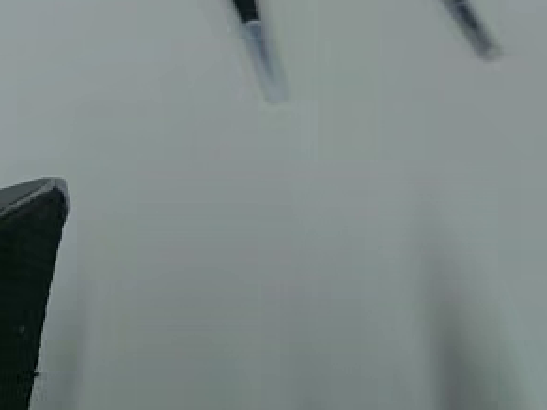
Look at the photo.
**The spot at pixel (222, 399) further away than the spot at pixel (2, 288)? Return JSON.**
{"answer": true}

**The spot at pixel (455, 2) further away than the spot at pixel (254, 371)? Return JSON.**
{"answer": true}

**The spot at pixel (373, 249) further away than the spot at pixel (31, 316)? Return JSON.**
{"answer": true}

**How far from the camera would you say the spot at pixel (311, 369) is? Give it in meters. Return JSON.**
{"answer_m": 0.141}

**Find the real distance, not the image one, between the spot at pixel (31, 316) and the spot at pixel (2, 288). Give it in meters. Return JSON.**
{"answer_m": 0.013}

